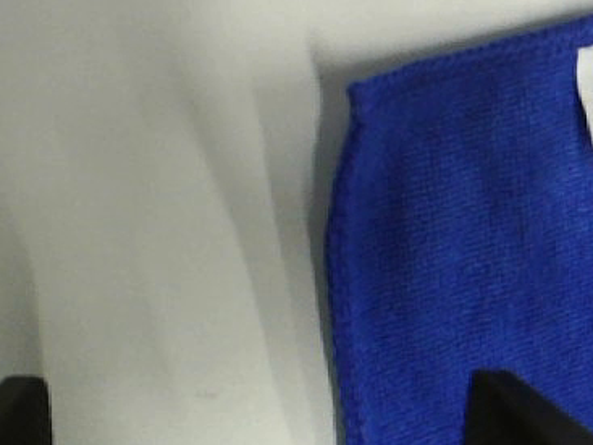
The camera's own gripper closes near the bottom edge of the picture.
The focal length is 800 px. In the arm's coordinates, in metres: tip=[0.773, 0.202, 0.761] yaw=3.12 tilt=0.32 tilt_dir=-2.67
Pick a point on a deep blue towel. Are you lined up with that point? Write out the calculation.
Deep blue towel: at (487, 248)
Spot straight below the gripper: (205, 354)
Offset right in the picture ≈ 0.059 m
Offset up in the picture ≈ 0.018 m
Picture right, in the arm's axes = (cos(yaw), sin(yaw)) = (cos(3.12), sin(3.12)) = (-1.000, 0.022)
Picture up, in the arm's axes = (-sin(yaw), cos(yaw)) = (-0.022, -1.000)
Move = offset right * picture right + offset up * picture up = 0.059 * (-1.000, 0.022) + 0.018 * (-0.022, -1.000) = (-0.059, -0.017) m
Target = tip + move = (0.773, 0.202) + (-0.059, -0.017) = (0.714, 0.185) m
Length of the move = sqrt((-0.059)^2 + (-0.017)^2) = 0.061 m
Lined up (within 0.02 m)? 0.061 >= 0.02, so no
